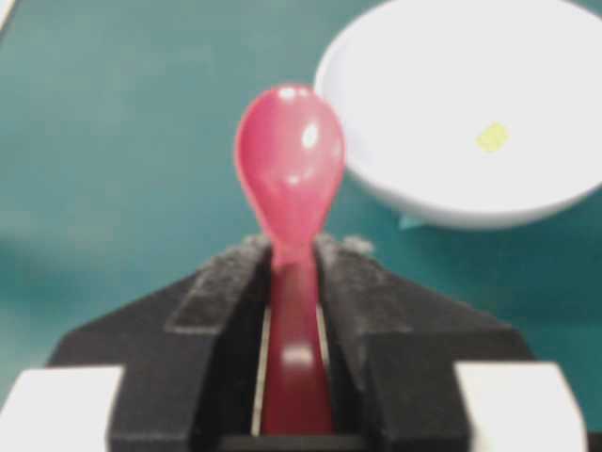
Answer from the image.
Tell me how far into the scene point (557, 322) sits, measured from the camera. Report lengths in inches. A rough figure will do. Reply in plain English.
Point (557, 322) sits 11 in from the camera.

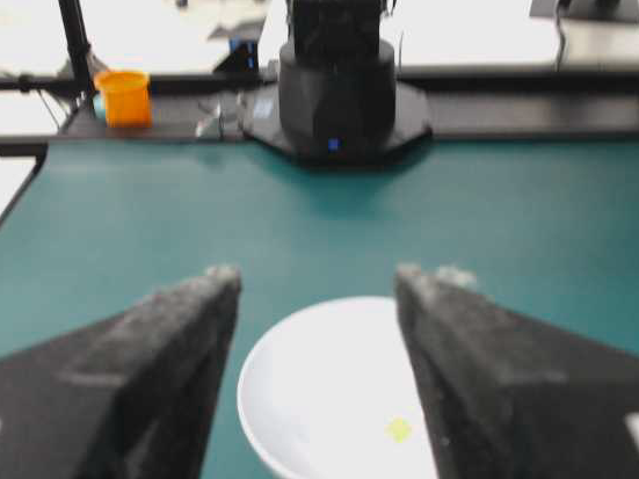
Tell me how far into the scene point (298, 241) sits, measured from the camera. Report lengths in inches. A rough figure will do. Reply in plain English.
Point (298, 241) sits 26 in from the camera.

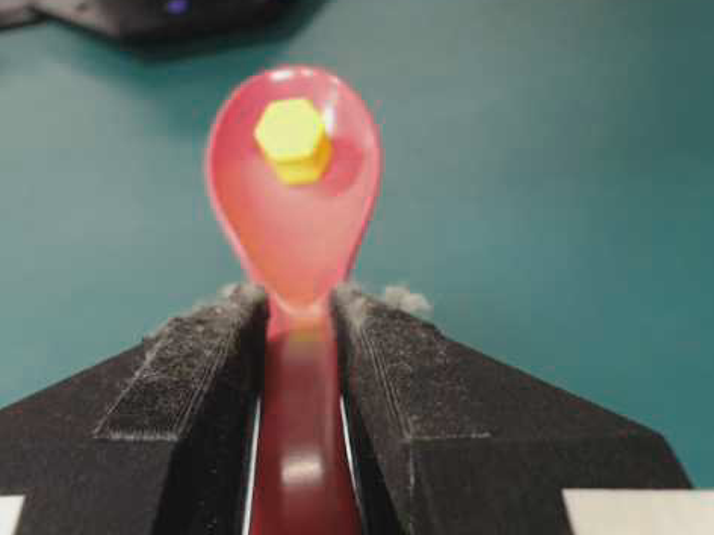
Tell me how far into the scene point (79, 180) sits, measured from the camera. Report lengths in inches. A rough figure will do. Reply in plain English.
Point (79, 180) sits 22 in from the camera.

